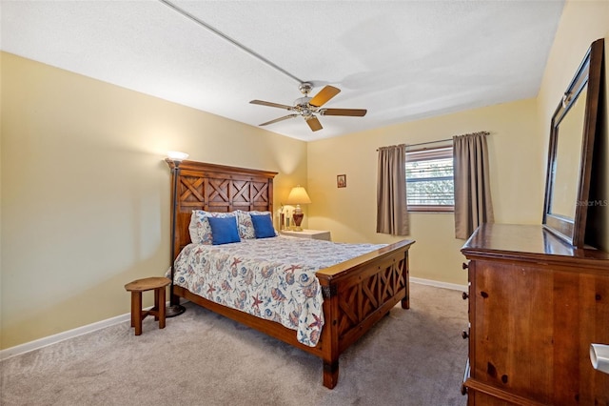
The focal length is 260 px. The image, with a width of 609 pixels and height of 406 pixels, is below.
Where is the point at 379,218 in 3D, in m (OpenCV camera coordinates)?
(1.32, 0.28, 4.65)

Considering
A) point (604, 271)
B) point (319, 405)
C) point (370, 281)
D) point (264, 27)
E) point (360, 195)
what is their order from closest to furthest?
point (604, 271) < point (319, 405) < point (264, 27) < point (370, 281) < point (360, 195)

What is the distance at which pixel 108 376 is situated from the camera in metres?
2.03

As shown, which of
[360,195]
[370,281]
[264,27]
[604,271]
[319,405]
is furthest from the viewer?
[360,195]

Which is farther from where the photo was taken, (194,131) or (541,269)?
(194,131)

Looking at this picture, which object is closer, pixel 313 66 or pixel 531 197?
pixel 313 66

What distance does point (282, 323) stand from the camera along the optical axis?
7.08ft

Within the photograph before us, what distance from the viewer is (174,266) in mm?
3412

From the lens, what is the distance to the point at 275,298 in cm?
223

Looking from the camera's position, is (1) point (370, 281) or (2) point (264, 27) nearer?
(2) point (264, 27)

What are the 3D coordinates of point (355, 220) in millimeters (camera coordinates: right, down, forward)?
(979, 339, 5066)

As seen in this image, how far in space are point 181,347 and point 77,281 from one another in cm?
137

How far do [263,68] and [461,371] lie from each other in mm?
3181

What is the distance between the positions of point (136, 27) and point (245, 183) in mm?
2598

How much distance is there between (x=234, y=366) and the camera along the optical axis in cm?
216

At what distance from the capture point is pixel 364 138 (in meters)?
4.93

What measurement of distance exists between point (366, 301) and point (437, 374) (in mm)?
735

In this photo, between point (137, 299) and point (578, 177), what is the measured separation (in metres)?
3.64

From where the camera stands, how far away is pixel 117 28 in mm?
2088

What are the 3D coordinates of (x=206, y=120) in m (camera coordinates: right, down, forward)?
(-1.48, -1.24, 3.95)

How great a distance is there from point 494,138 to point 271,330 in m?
3.85

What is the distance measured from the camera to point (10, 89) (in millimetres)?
2408

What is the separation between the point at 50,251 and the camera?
2.60 meters
